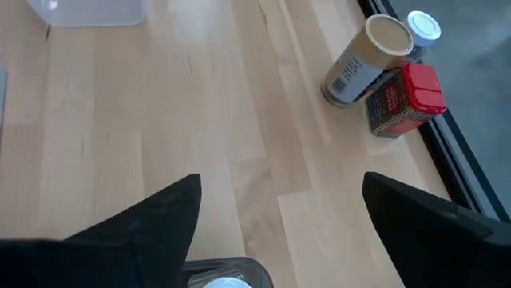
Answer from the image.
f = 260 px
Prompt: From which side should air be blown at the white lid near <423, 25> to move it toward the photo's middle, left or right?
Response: Right.

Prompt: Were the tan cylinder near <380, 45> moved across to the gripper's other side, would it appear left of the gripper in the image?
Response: Yes.

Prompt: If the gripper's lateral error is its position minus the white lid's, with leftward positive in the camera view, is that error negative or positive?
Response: Positive.

